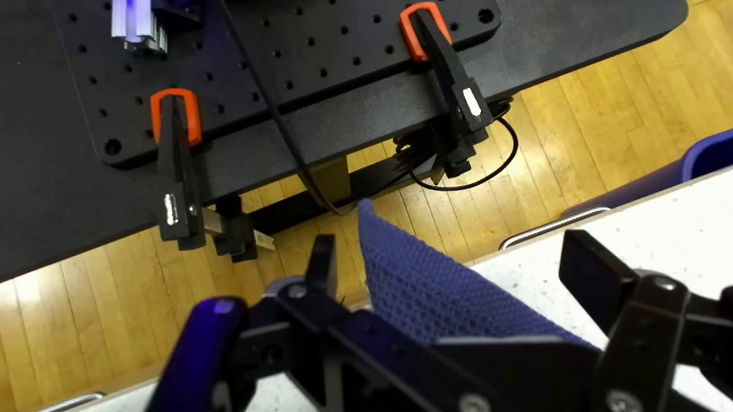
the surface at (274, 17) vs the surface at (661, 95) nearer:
The surface at (274, 17)
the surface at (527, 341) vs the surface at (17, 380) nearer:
The surface at (527, 341)
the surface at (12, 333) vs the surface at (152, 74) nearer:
The surface at (152, 74)
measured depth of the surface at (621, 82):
1147 millimetres
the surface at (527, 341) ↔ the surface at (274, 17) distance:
286 millimetres
